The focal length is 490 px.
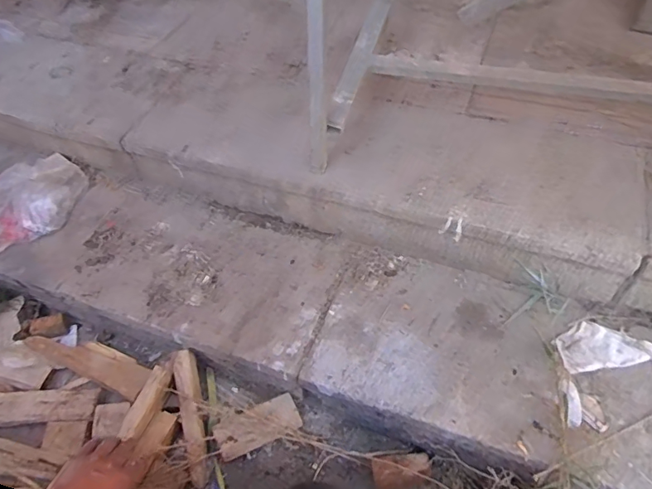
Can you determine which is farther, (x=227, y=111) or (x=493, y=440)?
(x=227, y=111)

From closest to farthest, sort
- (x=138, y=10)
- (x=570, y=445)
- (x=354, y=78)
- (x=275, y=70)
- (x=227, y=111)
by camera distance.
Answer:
(x=570, y=445), (x=354, y=78), (x=227, y=111), (x=275, y=70), (x=138, y=10)

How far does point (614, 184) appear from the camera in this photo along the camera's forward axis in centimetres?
89.6

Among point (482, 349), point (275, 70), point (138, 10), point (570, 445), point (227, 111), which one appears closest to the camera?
point (570, 445)

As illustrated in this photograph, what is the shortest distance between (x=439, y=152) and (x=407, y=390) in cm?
45.6

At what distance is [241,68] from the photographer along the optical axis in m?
1.198

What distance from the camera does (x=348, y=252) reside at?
3.276 ft

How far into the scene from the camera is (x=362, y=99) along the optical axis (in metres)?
1.085

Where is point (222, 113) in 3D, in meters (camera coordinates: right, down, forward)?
(-0.229, -0.290, 1.080)

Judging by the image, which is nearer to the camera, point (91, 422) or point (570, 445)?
point (570, 445)

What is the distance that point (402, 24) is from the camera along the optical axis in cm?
127.1

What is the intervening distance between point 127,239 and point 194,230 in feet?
0.471

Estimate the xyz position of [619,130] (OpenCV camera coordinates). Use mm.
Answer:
(586, -228, 997)

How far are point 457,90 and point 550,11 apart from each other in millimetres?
445

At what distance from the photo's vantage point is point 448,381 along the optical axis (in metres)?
0.817

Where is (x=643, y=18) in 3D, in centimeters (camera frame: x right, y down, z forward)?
(77.9, -55.5, 122.7)

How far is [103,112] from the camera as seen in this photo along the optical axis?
110.7 centimetres

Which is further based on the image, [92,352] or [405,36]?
[405,36]

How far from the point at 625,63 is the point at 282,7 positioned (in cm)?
87.6

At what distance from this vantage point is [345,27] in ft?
4.400

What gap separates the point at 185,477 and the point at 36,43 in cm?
116.9

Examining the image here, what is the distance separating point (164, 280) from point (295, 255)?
0.266m

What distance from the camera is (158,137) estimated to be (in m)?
1.063
